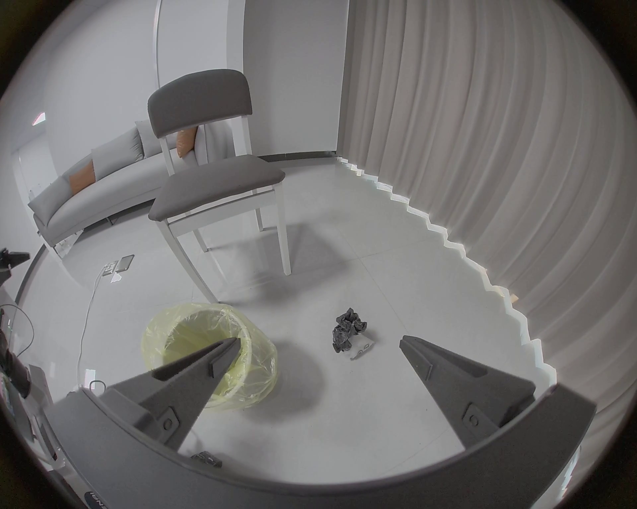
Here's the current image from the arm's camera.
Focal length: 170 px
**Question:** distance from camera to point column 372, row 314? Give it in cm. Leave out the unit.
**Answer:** 63.4

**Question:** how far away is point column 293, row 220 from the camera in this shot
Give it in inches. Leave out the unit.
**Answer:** 41.5

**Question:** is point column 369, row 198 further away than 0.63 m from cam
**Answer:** Yes.

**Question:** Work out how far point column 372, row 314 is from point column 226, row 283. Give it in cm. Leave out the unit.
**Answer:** 63.0

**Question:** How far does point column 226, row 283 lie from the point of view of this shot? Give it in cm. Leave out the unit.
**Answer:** 70.2

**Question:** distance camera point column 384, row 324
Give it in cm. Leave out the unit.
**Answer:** 60.6

